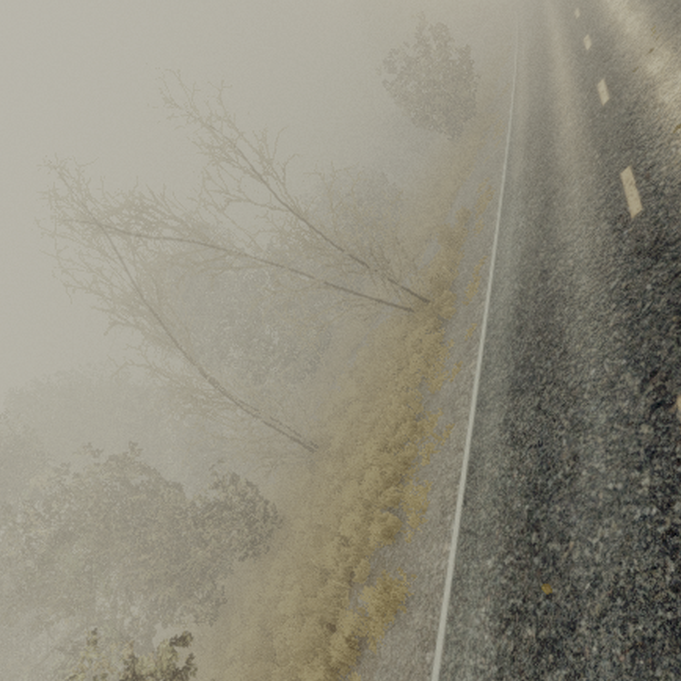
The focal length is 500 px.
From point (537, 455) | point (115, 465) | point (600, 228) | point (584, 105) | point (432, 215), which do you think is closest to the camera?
point (537, 455)

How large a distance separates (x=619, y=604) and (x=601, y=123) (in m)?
9.40

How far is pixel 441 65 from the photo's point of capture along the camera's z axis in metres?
24.5

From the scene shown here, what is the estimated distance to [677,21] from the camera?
9682 millimetres

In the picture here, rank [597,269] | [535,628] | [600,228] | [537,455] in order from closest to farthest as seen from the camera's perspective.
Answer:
[535,628], [537,455], [597,269], [600,228]

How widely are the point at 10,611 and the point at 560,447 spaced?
1749 cm

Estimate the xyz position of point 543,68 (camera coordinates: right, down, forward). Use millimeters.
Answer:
(7388, -9944, 18654)

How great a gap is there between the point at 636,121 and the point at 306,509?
41.4ft

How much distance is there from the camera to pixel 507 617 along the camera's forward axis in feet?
17.1

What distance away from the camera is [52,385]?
34.0 meters

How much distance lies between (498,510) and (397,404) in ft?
21.0

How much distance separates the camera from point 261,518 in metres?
16.6

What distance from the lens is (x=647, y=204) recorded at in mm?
7016

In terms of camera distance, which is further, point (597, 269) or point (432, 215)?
point (432, 215)

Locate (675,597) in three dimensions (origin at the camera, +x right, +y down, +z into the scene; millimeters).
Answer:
(2428, 1866, 3734)

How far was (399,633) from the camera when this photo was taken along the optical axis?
7311 mm

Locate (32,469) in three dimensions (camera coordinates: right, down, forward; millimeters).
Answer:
(-11719, 4911, 18622)

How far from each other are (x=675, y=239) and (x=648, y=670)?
4619 millimetres

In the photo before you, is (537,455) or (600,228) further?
(600,228)

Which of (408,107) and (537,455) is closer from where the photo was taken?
(537,455)

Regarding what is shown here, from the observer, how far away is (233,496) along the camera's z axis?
16583mm

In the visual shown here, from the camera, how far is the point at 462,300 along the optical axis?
13.3 metres
